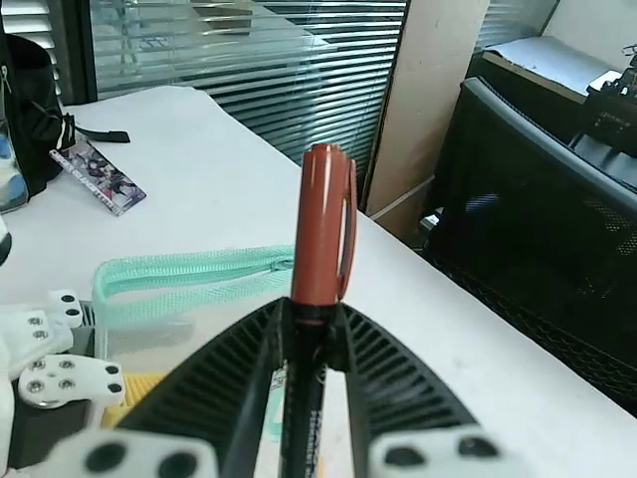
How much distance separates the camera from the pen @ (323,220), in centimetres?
12.7
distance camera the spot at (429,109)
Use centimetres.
124.2
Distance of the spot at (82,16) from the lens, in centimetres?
58.8
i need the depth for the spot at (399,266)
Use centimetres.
54.9
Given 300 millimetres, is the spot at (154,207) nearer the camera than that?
No.
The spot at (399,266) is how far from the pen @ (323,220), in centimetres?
43.3
